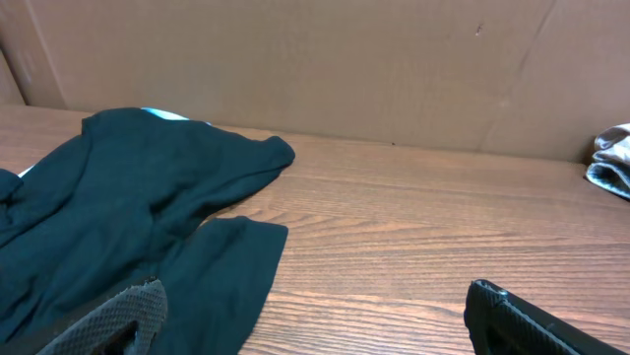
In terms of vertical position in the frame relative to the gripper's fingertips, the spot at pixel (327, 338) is further down.
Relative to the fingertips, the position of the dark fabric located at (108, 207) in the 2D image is higher.
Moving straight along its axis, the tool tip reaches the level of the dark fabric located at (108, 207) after 0.190 meters.
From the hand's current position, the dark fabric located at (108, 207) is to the left.
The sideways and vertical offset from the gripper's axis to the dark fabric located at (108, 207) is 0.199 meters left and 0.087 meters down.
